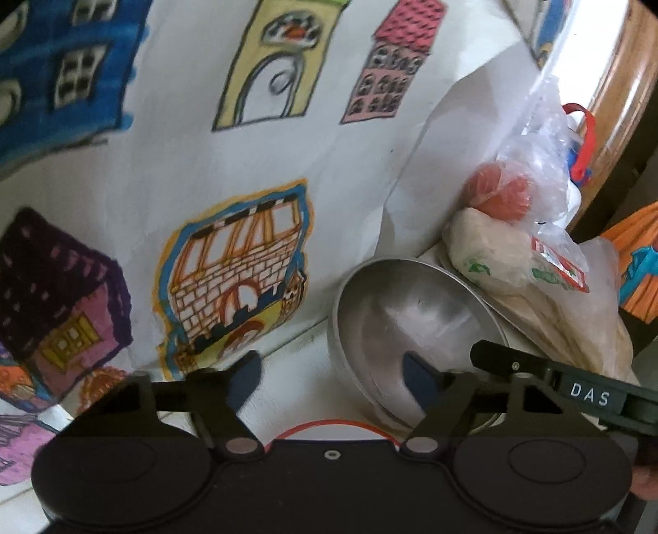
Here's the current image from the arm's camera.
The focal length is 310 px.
| the spot at pixel column 444, row 340 camera depth | 19.9cm |
| distance from camera to the spot at pixel column 232, row 64 | 5.9cm |
| distance the spot at pixel column 281, row 80 to the spot at pixel column 165, row 148 | 3.8cm |
